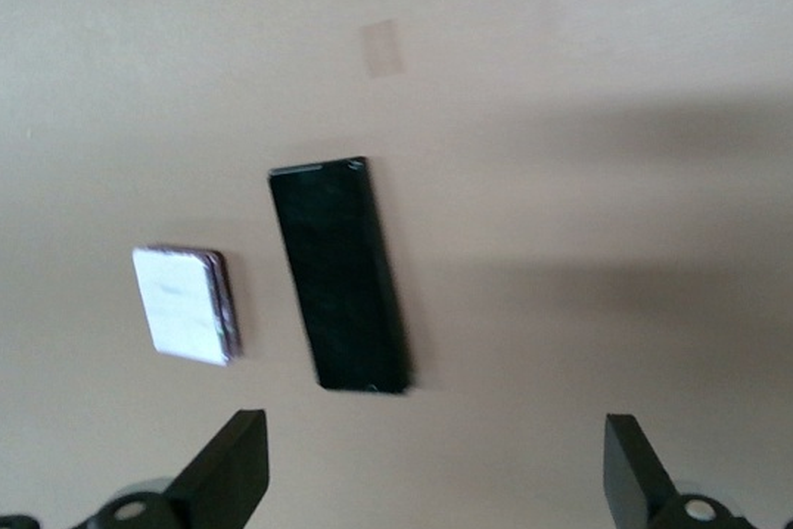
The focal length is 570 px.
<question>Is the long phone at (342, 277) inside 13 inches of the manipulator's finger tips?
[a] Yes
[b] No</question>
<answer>[a] Yes</answer>
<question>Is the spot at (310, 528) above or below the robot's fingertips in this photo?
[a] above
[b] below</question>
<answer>[b] below</answer>
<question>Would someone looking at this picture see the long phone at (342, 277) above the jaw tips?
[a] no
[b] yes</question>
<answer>[b] yes</answer>
